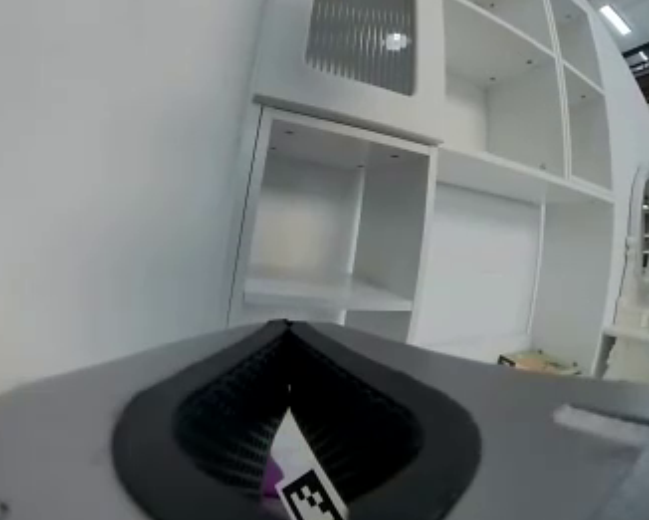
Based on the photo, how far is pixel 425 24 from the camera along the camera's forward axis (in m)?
0.387

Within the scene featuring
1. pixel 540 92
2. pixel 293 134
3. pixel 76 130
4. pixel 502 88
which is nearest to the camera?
pixel 293 134

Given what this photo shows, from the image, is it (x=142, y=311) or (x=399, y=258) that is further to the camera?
(x=142, y=311)

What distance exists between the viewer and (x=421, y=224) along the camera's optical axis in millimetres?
460

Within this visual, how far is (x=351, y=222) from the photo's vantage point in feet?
2.174

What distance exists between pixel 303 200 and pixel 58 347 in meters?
0.631

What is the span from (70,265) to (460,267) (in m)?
0.939

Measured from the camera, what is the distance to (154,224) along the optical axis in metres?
0.546

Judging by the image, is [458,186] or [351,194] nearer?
[351,194]

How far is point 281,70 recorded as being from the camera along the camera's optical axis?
328 mm

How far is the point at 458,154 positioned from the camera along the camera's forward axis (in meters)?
0.469

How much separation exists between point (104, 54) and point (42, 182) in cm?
30.8

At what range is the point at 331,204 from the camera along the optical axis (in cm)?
64.1

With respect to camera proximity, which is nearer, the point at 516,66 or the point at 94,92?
the point at 94,92

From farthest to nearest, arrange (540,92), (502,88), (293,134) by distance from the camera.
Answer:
(502,88) > (540,92) > (293,134)

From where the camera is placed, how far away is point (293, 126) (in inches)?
14.91

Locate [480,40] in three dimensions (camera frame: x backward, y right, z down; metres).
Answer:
(-0.537, 0.380, -0.476)

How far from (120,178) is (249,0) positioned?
500 mm

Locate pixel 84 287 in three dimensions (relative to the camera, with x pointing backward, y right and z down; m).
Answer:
(-0.524, -0.487, 0.084)

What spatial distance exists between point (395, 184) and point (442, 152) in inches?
4.04

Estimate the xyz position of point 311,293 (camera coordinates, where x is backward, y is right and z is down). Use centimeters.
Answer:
(-43.5, -1.8, 4.8)

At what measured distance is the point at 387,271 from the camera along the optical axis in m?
0.543

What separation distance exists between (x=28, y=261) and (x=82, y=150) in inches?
10.67
